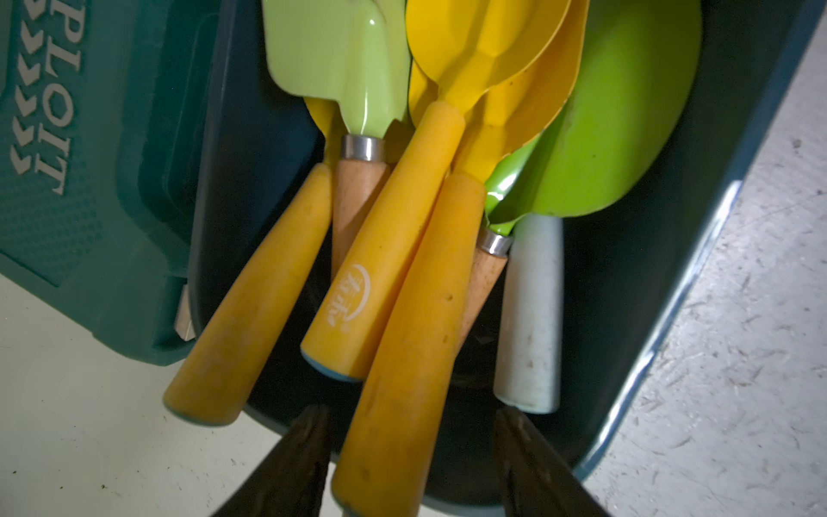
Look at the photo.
Input: what in-plane offset gets the end effector aligned with the yellow shovel at pixel (475, 42) in the wrist cam view
Output: right by 2.6 cm, up by 10.9 cm
Input: find the forward offset of the yellow shovel at pixel (475, 42) from the fingertips along the approach axis
Output: 8.4 cm
